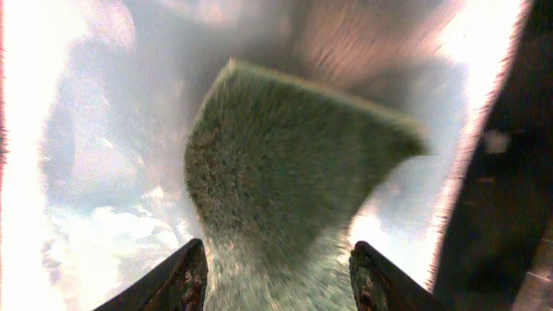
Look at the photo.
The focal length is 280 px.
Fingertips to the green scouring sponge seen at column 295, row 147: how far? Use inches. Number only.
1.5
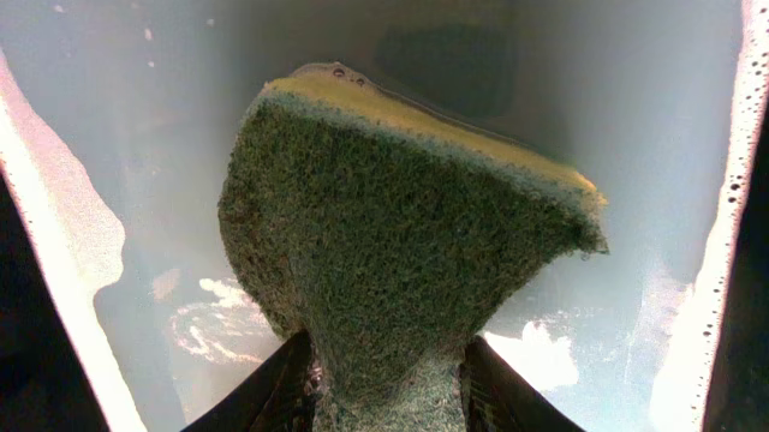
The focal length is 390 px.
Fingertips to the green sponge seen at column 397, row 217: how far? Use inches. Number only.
1.6
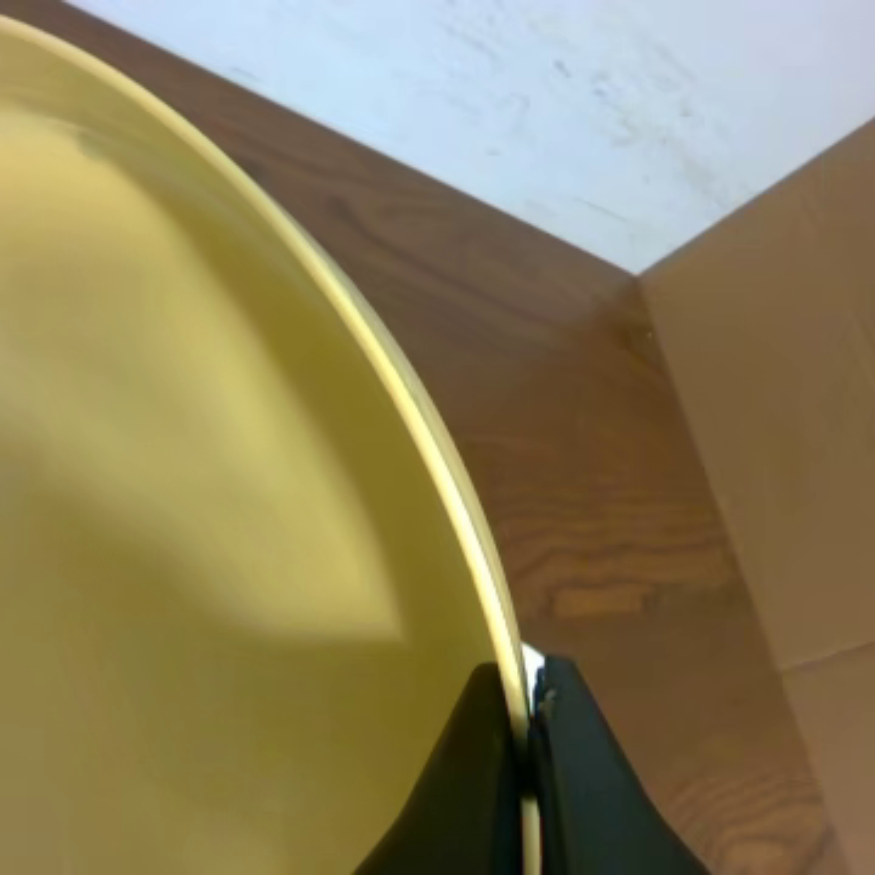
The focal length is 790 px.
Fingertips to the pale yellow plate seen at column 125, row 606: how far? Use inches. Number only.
2.4
